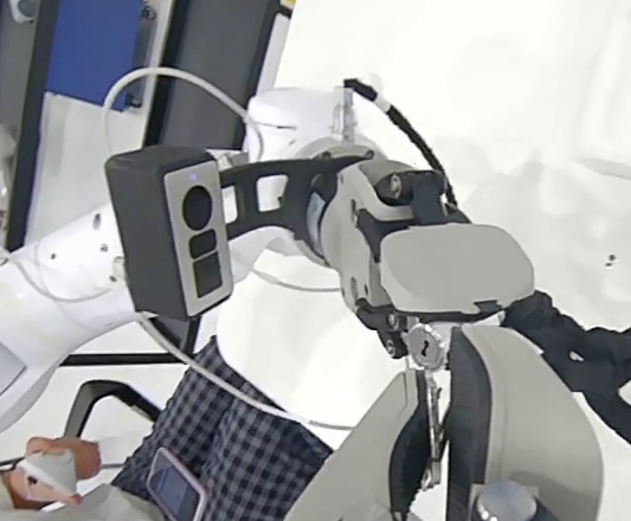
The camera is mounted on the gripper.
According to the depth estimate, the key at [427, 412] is 11 cm from the camera.
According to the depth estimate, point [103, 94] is 218 cm from the camera.
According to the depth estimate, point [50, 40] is 98 cm from the camera.
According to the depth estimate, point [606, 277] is 41 cm from the camera.
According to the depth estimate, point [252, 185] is 32 cm from the camera.
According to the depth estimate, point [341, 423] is 60 cm from the camera.
